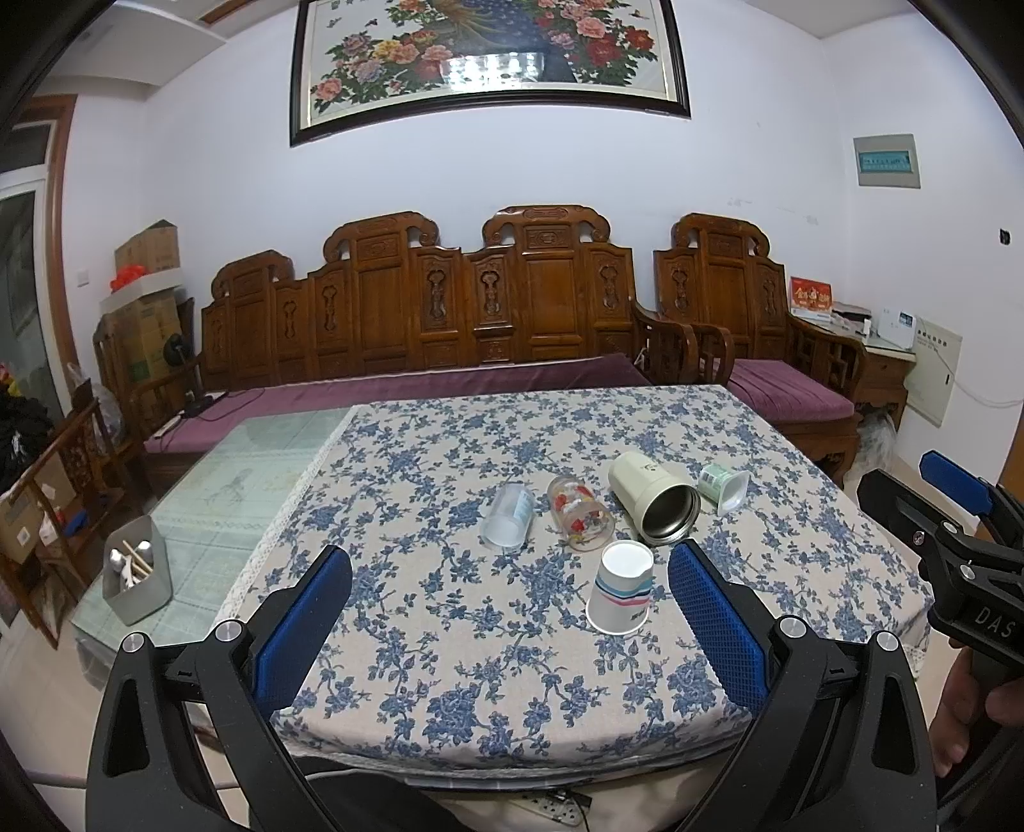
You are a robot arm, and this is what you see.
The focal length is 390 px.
Operator: To guide a person at the camera from the small green cup at pixel column 724, row 487 to the frosted plastic cup at pixel column 507, row 516, do I say go right or left?
Robot: left
Operator: If this photo were placed immediately to the left of another photo, would the small green cup at pixel column 724, row 487 be closer to the join than to this photo's outer edge?
Robot: yes
Operator: Pulled directly away from the camera, would the small green cup at pixel column 724, row 487 lead the way ahead of the striped paper cup at pixel column 621, row 596?
Robot: yes
